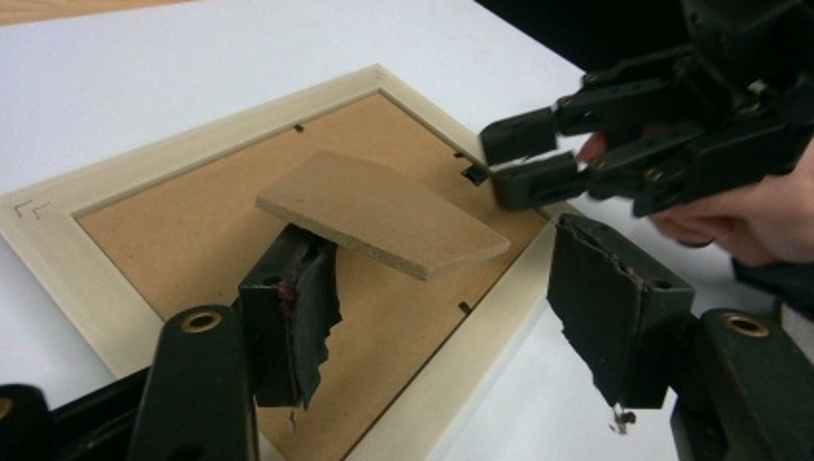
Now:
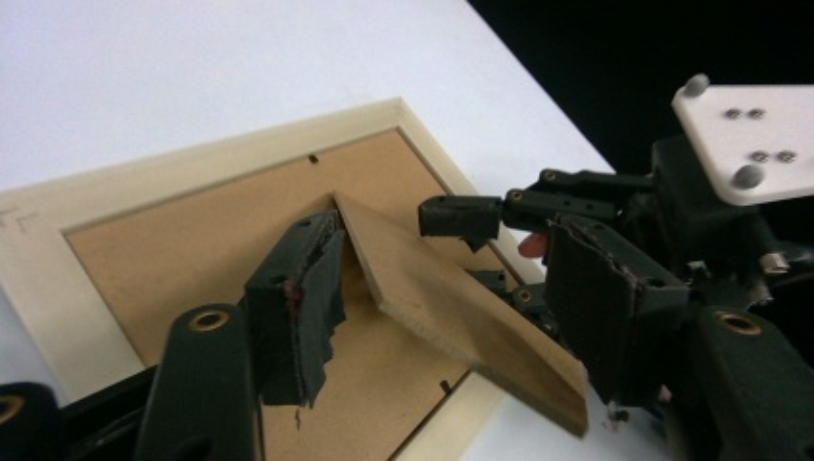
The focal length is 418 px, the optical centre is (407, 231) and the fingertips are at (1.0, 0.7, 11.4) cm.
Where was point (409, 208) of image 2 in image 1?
[402, 156]
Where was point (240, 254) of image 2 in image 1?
[239, 214]
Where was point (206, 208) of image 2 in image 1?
[201, 181]
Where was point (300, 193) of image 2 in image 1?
[289, 157]
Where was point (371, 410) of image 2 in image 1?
[387, 334]
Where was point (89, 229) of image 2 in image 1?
[97, 211]
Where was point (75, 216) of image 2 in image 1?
[82, 201]
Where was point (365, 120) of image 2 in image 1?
[345, 87]
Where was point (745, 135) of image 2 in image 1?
out of view
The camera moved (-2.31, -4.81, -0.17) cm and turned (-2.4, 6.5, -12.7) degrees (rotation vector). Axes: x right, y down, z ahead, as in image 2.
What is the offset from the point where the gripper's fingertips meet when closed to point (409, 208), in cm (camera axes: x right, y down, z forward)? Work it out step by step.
Same point in image 1: (402, 156)
Lens distortion: small
Without the rotation = (402, 156) rotated by (2.4, -6.5, 12.7) degrees = (373, 133)
Disparity in y = 133 - 208 = -75 px
Pixels from centre = 133 - 231 = -98 px
Depth = (focal length · move down - pixels from centre · move ahead) / disparity = (418 · (-4.81) - (-98) · (-0.17)) / (-75) = (-2010.58 - 16.66) / (-75) = -2027.24 / (-75) = 27.0 cm
Right of the camera = (x - centre x) · depth / focal length = (409 - 407) · 27.0 / 418 = 0.1 cm
Down from the camera = (y - centre y) · depth / focal length = (208 - 231) · 27.0 / 418 = -1.5 cm
From the fingertips = (right, down, depth) - fingertips = (0.1, -1.5, 27.0) - (1.0, 0.7, 11.4) = (-0.9, -2.2, 15.6) cm
Between the fingers? no
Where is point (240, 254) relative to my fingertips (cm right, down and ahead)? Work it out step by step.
Same point in image 1: (239, 214)
Lens distortion: small
Without the rotation = (239, 214) rotated by (2.4, -6.5, 12.7) degrees = (191, 151)
Disparity in y = 151 - 254 = -103 px
Pixels from centre = 151 - 231 = -80 px
Depth = (focal length · move down - pixels from centre · move ahead) / disparity = (418 · (-4.81) - (-80) · (-0.17)) / (-103) = (-2010.58 - 13.6) / (-103) = -2024.18 / (-103) = 19.7 cm
Right of the camera = (x - centre x) · depth / focal length = (240 - 407) · 19.7 / 418 = -7.9 cm
Down from the camera = (y - centre y) · depth / focal length = (254 - 231) · 19.7 / 418 = 1.1 cm
From the fingertips = (right, down, depth) - fingertips = (-7.9, 1.1, 19.7) - (1.0, 0.7, 11.4) = (-8.9, 0.4, 8.3) cm
Between the fingers? no
